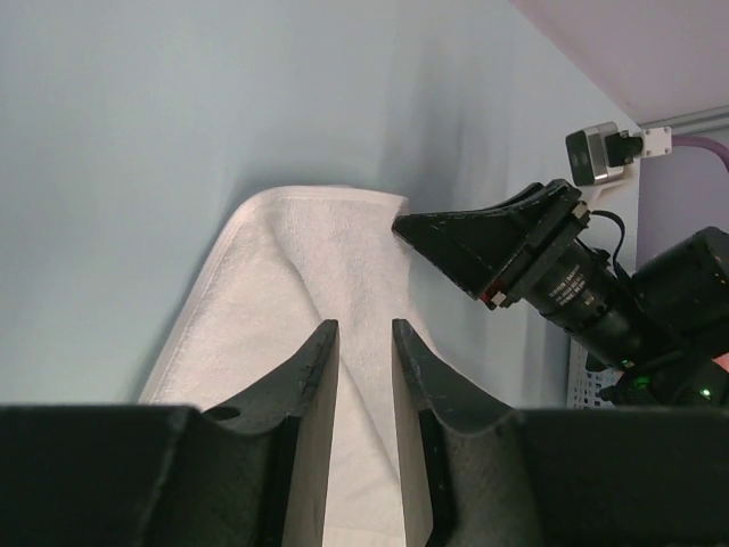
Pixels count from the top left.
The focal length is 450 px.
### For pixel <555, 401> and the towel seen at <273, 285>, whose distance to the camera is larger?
Pixel <555, 401>, it's more distant.

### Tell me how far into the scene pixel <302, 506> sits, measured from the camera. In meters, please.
Around 0.078 meters.

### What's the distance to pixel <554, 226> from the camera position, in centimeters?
Close to 29.8 centimeters.

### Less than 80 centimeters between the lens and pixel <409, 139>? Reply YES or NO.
YES.

